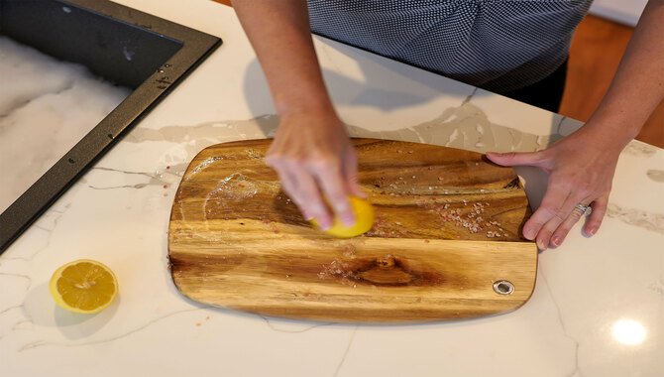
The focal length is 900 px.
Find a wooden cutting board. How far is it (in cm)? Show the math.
Position in the image: (371, 270)
Edge pixels: (168, 234), (534, 246)
Size in pixels = sqrt((534 - 168)^2 + (246 - 234)^2) = 366 px
Physical size: about 40.2 cm
Distance from the camera = focal length * physical size / size in pixels = 900 * 40.2 / 366 = 98.9 cm
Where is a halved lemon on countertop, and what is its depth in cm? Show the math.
Position in the image: (83, 286)
Edge pixels: (49, 286), (117, 287)
Size in pixels = sqrt((117 - 49)^2 + (287 - 286)^2) = 68 px
Physical size: about 7.2 cm
Distance from the camera = focal length * physical size / size in pixels = 900 * 7.2 / 68 = 95.3 cm
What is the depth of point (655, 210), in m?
1.044
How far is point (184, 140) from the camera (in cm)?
110.0
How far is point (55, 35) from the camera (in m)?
1.296
